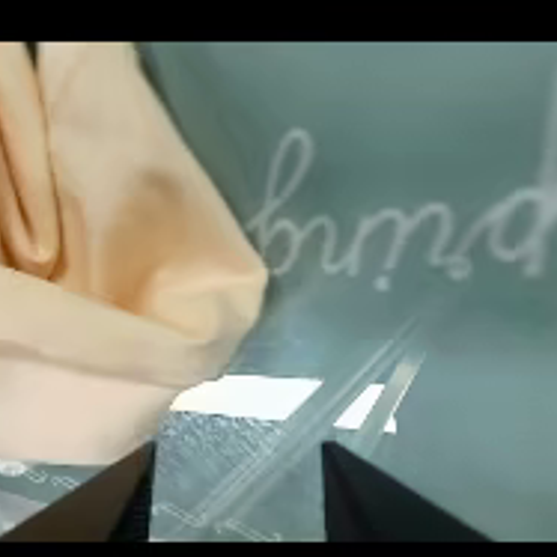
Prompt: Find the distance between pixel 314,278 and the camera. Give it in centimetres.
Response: around 19.6 centimetres

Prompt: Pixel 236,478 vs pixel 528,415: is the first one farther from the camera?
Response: yes

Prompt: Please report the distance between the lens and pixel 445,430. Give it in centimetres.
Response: around 19.3 centimetres

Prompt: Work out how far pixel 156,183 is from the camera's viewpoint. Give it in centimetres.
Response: around 19.3 centimetres

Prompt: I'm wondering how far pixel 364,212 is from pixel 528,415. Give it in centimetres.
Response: around 6.6 centimetres

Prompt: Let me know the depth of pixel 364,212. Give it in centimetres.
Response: around 17.8 centimetres

